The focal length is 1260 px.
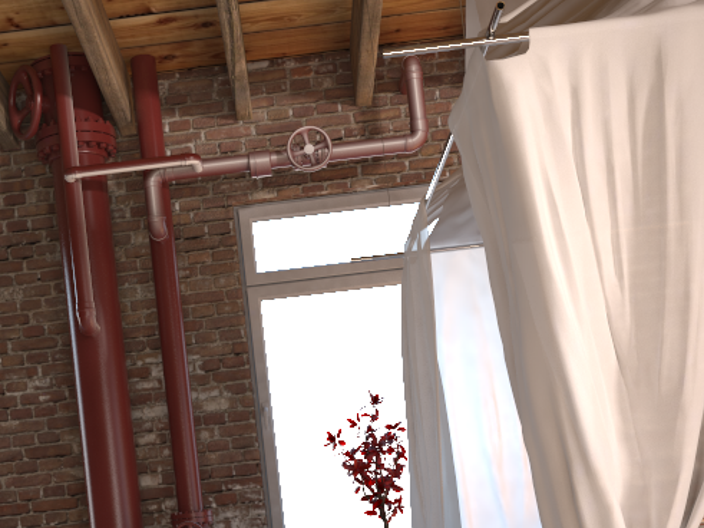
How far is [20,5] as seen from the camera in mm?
5590

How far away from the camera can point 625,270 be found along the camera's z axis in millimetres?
2798

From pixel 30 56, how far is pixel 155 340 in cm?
144

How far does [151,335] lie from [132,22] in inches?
57.1

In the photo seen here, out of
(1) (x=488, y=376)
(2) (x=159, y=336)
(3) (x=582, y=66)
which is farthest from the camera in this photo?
(2) (x=159, y=336)

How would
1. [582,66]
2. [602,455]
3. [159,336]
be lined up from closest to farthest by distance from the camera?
1. [602,455]
2. [582,66]
3. [159,336]

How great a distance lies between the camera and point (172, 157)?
229 inches

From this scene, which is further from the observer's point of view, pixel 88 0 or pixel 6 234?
pixel 6 234

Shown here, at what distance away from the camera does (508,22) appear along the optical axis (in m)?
2.91

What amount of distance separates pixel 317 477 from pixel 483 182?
135 inches

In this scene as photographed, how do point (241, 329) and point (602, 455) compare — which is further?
point (241, 329)

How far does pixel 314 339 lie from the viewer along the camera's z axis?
249 inches

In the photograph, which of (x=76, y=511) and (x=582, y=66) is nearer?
(x=582, y=66)

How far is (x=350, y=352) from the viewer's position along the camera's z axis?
6329 millimetres

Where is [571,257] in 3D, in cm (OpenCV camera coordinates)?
(46, -1, 273)

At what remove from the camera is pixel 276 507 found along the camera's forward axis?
242 inches

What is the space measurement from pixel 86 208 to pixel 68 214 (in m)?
0.17

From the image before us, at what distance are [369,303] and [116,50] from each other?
1.69 metres

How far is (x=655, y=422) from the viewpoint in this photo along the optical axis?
8.92ft

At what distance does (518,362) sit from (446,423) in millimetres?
1540

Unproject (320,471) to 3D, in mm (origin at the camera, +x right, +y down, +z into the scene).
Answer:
(-151, 1019, 6208)

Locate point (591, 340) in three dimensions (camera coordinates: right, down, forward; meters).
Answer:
(0.51, 0.16, 2.72)

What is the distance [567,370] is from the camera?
2663mm
